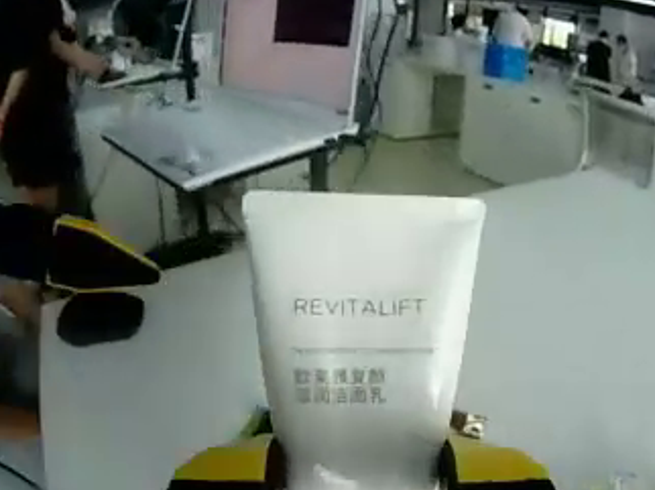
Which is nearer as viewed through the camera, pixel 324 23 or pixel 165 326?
pixel 165 326

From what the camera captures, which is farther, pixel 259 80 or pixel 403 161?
pixel 403 161

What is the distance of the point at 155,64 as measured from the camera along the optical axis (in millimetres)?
1296

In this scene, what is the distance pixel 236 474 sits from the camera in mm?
87

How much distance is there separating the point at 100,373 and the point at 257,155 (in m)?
0.288

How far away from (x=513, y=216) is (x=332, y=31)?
0.408m

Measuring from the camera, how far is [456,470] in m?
0.090

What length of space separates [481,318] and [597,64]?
504.3 centimetres

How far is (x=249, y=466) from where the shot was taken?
3.59 inches

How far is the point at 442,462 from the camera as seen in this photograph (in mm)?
103

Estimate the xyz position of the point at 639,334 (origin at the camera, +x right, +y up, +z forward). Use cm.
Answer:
(35.2, -10.1, 38.8)

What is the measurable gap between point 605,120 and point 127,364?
80.41 inches

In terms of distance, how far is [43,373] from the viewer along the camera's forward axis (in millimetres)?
338

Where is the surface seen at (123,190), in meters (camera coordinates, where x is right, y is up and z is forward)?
(-0.872, 0.234, 1.683)

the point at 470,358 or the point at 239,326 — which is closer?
the point at 470,358

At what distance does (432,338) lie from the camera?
0.101 metres

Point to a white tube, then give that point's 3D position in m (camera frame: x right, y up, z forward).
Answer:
[361, 375], at (0.008, -0.031, 0.100)

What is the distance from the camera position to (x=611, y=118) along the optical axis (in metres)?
1.588
